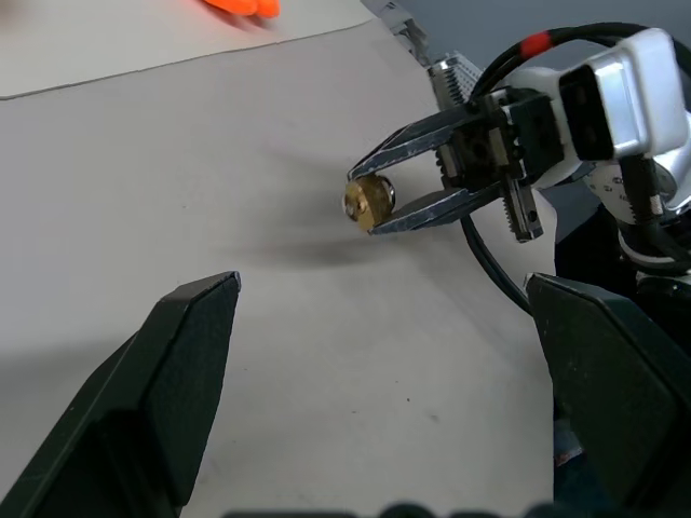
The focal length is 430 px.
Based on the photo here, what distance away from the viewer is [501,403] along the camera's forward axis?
0.980 feet

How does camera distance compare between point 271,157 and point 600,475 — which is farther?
point 271,157

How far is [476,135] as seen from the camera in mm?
205

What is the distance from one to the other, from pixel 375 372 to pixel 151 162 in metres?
0.17

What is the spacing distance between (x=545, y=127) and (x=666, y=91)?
4.6 centimetres

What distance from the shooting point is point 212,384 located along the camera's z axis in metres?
0.08

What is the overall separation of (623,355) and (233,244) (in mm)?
191

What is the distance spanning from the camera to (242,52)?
341 millimetres

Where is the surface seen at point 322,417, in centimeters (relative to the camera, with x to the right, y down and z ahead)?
(-1.1, 7.5, 20.4)

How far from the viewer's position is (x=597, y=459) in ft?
0.25

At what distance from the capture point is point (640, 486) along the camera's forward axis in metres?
0.06

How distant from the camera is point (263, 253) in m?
0.24

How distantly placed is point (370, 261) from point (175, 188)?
13.4 centimetres

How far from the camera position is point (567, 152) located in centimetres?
20.2

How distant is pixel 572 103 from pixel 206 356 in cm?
18.1

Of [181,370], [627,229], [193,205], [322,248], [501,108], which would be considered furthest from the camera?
[627,229]

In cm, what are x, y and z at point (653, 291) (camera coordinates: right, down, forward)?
(25.8, 2.6, 35.2)

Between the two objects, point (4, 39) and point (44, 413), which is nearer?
point (44, 413)

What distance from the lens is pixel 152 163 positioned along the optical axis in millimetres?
221

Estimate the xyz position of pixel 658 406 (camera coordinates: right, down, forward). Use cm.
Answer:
(4.5, 2.1, 6.1)

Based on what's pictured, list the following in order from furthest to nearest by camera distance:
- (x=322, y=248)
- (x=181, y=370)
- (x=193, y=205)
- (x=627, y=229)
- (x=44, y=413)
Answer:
(x=627, y=229) > (x=322, y=248) > (x=193, y=205) > (x=44, y=413) > (x=181, y=370)

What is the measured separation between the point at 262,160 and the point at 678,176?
0.870 ft

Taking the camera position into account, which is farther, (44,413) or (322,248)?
(322,248)
